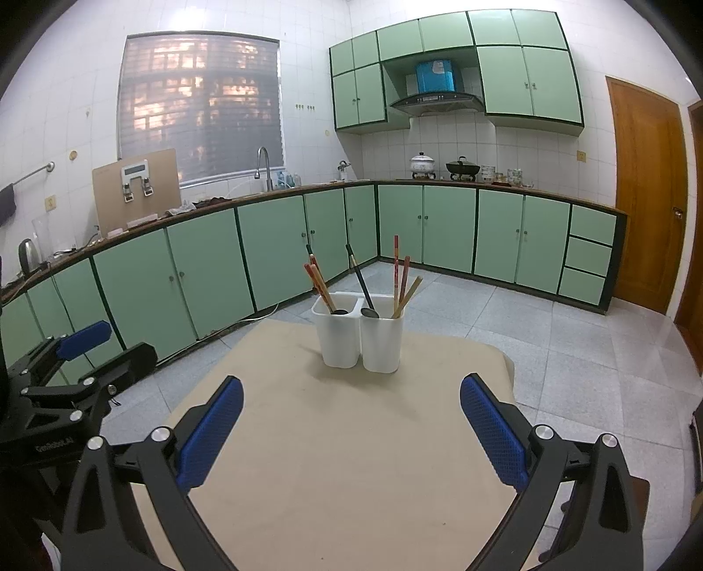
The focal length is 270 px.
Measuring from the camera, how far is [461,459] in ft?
0.952

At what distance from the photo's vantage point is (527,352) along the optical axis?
47.07 inches

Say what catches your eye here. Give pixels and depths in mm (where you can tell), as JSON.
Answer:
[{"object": "white two-compartment utensil holder", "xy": [354, 336], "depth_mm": 447}, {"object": "black spoon", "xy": [363, 283]}, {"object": "beige table", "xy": [347, 448], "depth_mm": 330}]

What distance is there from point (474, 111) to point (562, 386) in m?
2.343

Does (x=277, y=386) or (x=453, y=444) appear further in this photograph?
(x=277, y=386)

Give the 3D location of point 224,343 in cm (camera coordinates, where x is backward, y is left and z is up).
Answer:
(-146.9, 76.0, -26.4)

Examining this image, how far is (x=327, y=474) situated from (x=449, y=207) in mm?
2075

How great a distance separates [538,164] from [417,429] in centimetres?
245.7

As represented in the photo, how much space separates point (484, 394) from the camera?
94 millimetres

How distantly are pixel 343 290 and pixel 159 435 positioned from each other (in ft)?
6.513

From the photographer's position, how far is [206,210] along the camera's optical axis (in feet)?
4.116

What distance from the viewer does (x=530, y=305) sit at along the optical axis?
161.9 cm

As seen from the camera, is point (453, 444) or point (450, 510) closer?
point (450, 510)

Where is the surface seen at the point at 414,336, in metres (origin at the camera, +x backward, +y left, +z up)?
(-0.565, -0.134, -0.079)

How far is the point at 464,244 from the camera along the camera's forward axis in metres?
2.003

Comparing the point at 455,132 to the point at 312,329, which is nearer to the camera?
the point at 312,329

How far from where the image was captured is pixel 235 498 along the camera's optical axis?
251 millimetres

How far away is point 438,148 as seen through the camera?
2268 mm
